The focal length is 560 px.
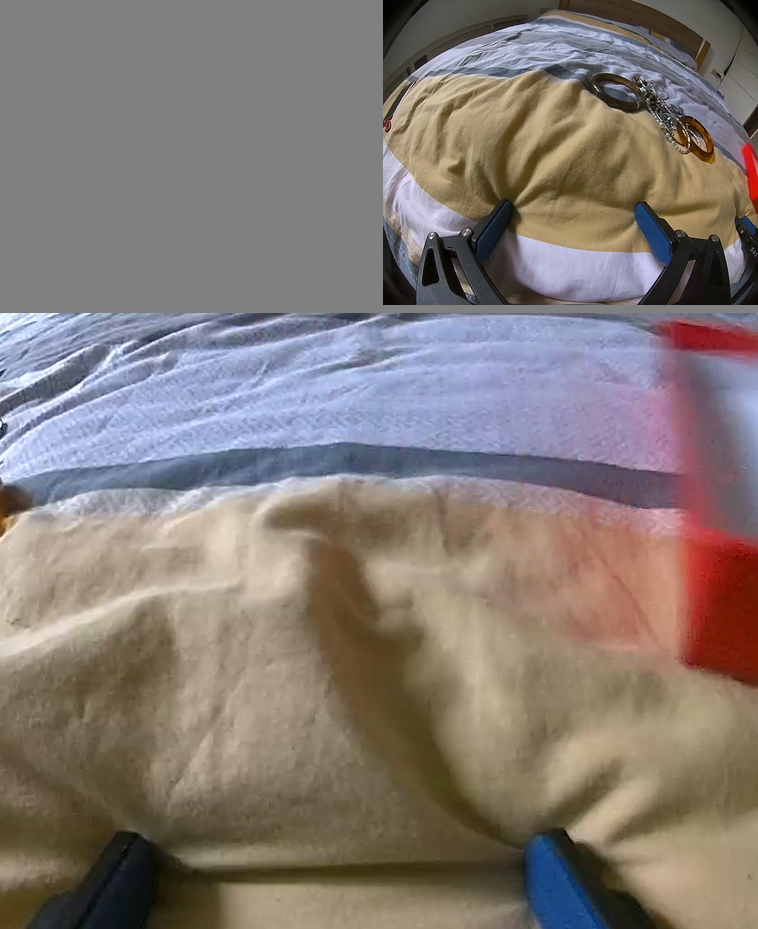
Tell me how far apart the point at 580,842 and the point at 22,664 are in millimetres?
128

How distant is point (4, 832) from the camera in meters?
0.092

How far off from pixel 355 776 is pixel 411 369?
0.708ft

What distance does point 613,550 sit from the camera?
15.7 cm

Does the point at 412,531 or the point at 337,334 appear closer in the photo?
the point at 412,531

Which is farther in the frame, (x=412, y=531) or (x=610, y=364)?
(x=610, y=364)

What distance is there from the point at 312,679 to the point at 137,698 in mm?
39

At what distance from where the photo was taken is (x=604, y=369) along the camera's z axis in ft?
0.844

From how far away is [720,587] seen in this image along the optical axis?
10.8 cm

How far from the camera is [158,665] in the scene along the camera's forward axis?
119 mm

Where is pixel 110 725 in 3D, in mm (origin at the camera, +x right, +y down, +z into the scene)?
(-58, 22, 109)

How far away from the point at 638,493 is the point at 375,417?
0.341 ft

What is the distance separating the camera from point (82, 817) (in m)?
0.098

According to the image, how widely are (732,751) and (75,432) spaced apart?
0.275 meters

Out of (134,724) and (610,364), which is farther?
(610,364)

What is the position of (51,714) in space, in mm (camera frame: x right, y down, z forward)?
(-72, 19, 108)

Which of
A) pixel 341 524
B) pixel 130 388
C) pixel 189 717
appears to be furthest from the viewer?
pixel 130 388

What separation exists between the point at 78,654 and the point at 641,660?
0.134 m

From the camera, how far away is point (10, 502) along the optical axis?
18.6 cm

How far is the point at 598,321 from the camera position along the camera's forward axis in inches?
12.55

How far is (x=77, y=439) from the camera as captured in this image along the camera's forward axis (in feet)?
0.717

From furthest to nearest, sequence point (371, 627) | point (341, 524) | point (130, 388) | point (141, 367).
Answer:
point (141, 367)
point (130, 388)
point (341, 524)
point (371, 627)

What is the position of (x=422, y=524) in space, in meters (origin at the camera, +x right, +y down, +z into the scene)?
(0.012, -0.028, 0.159)
